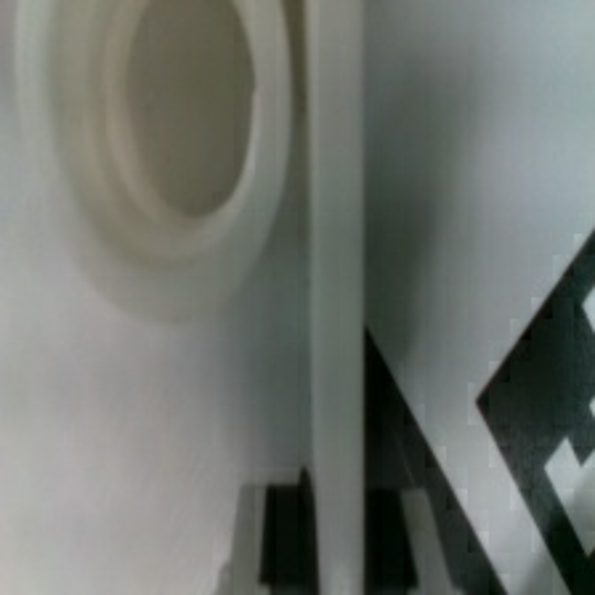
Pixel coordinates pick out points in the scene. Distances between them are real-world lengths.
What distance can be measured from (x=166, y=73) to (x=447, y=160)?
54 millimetres

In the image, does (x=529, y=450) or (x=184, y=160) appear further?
(x=529, y=450)

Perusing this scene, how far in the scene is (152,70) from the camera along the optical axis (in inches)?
2.65

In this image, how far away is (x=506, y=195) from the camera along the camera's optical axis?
0.09m

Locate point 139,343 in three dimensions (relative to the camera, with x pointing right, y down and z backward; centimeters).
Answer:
(-3.3, 0.6, -8.6)

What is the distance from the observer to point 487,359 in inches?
3.56

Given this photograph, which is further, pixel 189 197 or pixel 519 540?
pixel 519 540

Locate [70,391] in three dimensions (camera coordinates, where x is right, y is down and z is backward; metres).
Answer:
(-0.048, 0.012, -0.087)

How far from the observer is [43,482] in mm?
90

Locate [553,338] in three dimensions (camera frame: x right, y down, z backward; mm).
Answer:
(54, 6, -90)

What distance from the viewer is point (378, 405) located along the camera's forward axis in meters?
0.09

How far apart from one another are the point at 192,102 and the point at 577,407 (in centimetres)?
8.8

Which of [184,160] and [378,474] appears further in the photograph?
[378,474]

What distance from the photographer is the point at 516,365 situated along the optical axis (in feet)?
0.30

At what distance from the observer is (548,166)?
0.279 feet

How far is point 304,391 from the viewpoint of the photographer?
7.4cm

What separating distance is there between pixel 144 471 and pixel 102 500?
10 mm

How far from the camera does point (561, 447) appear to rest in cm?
9.4

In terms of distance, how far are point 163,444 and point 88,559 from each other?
23 millimetres

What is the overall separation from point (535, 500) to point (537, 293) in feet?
0.09
